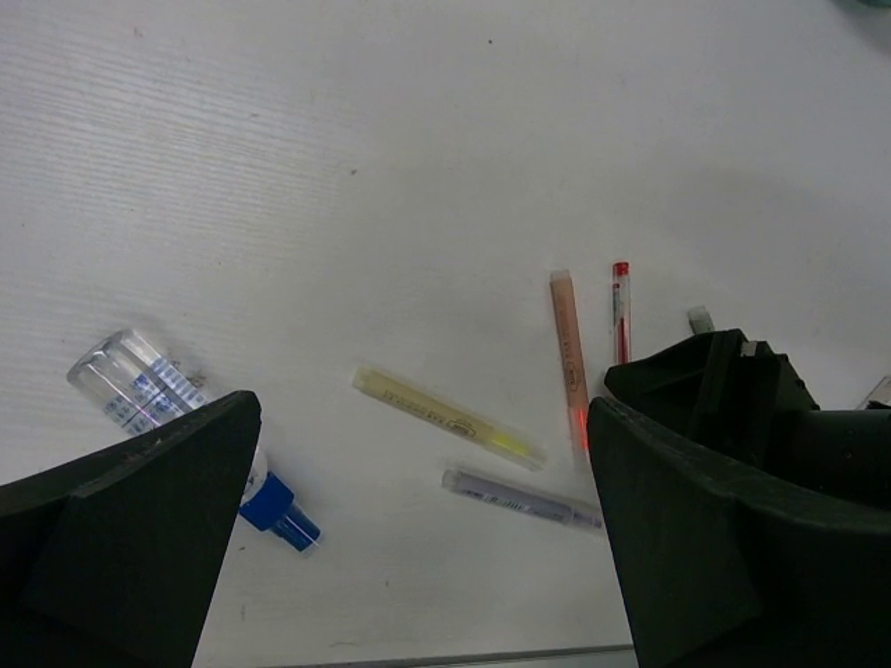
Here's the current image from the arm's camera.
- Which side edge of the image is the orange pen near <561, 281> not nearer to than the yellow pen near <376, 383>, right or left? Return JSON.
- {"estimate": "left"}
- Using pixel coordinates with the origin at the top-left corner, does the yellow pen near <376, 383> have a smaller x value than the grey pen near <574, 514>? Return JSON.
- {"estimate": "yes"}
